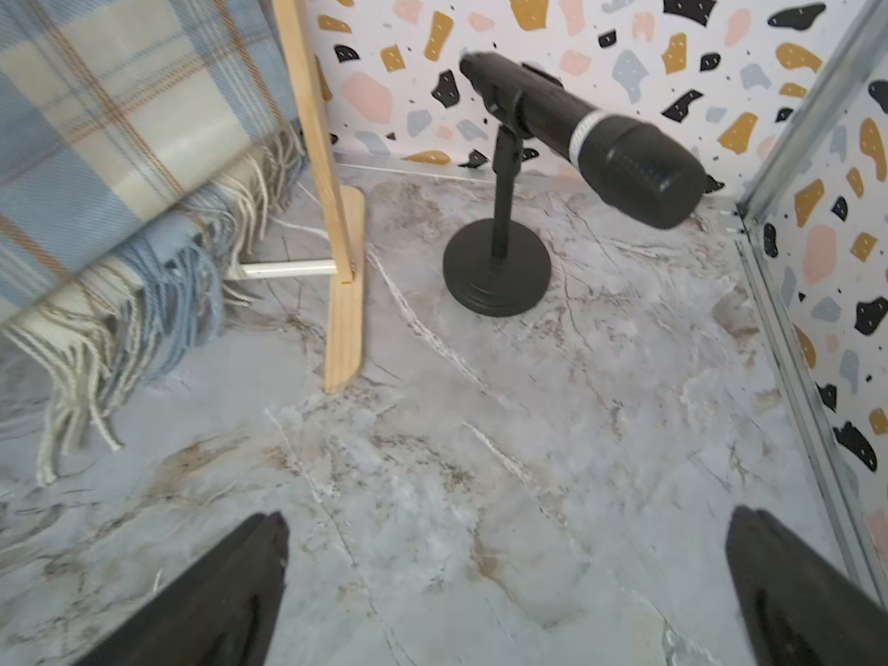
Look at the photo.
How much distance separates the camera from the round stand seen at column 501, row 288? Tell me briefly. Depth: 44.8cm.
left or right of the gripper, the round stand? Tell me briefly. The round stand? left.
